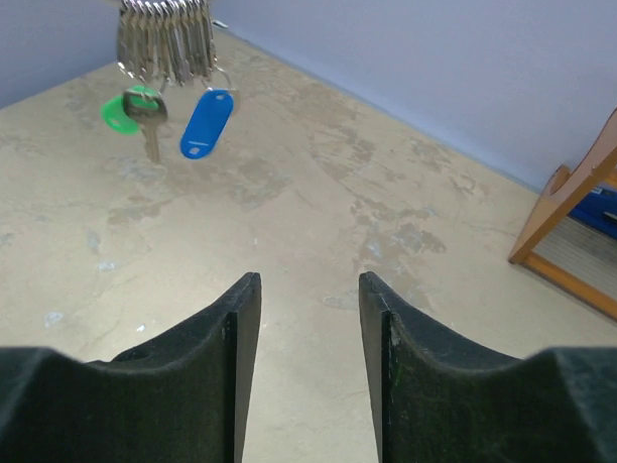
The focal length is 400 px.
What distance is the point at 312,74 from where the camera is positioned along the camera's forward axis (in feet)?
2.303

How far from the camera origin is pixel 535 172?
57.8cm

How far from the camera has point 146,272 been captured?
1.385 feet

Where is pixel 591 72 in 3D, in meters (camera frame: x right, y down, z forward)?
(0.341, -0.192, 0.471)

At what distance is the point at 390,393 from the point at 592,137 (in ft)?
1.858

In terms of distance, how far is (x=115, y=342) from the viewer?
0.373 metres

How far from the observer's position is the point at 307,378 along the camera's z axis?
0.368m

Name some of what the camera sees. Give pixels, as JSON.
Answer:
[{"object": "keyring", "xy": [165, 36]}, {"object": "blue-headed key", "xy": [206, 122]}, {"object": "green-headed key", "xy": [131, 110]}]

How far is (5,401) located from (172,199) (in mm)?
480

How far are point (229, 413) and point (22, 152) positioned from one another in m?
0.565

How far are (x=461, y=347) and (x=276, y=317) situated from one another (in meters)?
0.338

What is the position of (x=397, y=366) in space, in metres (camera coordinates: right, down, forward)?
(0.020, 0.030, 0.086)

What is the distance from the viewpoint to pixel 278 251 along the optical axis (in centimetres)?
45.5

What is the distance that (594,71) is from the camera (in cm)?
46.8

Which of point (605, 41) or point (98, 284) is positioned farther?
point (605, 41)

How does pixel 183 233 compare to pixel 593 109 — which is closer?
pixel 183 233

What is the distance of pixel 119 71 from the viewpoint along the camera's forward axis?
2.121 ft

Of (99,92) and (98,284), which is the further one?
(99,92)
